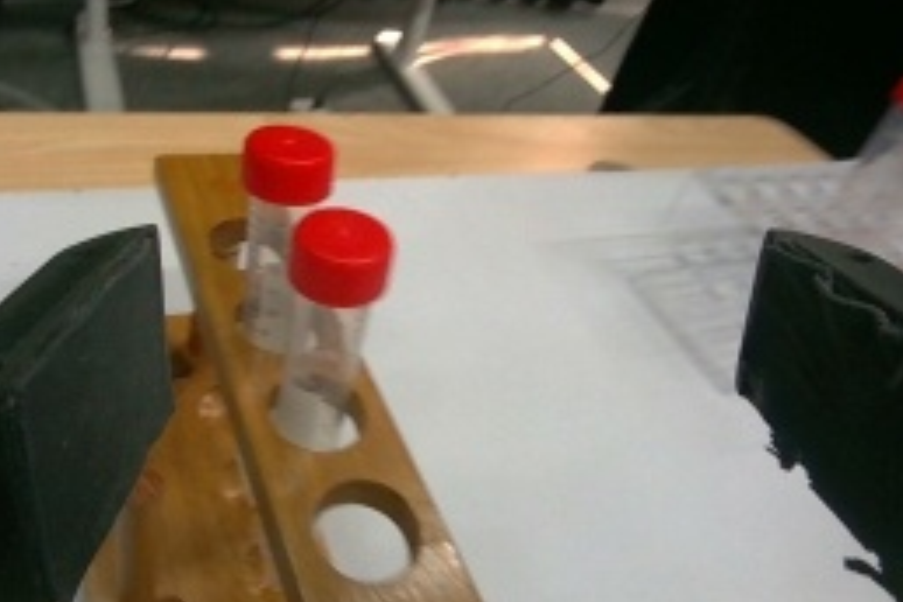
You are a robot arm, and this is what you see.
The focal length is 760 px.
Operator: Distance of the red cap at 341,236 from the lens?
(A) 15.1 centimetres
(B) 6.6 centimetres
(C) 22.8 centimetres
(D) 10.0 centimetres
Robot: (A)
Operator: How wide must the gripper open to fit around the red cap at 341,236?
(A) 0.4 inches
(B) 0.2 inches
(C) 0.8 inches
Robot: (C)
